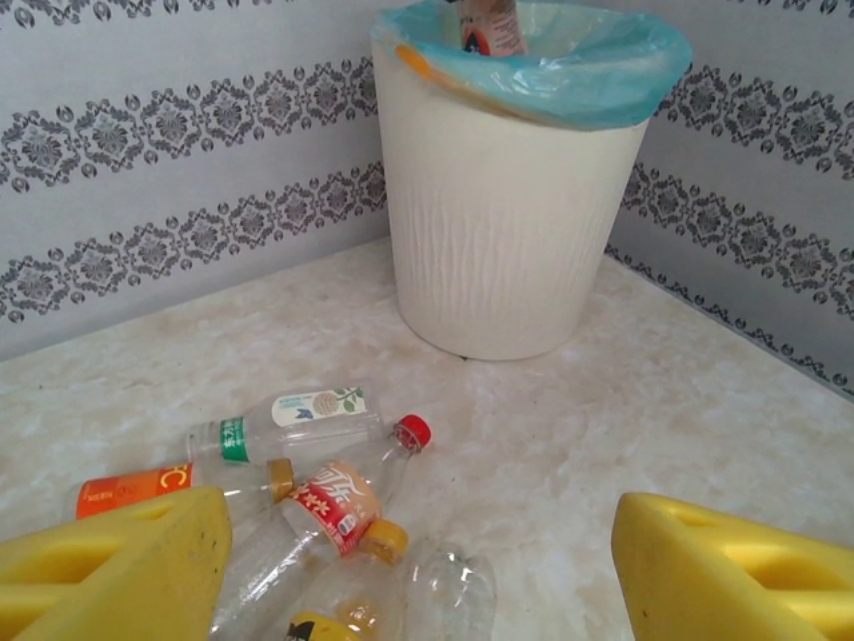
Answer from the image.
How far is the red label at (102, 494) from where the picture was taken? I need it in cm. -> 36.8cm
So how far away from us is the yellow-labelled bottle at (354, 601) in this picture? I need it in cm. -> 33.1cm
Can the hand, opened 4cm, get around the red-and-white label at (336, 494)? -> No
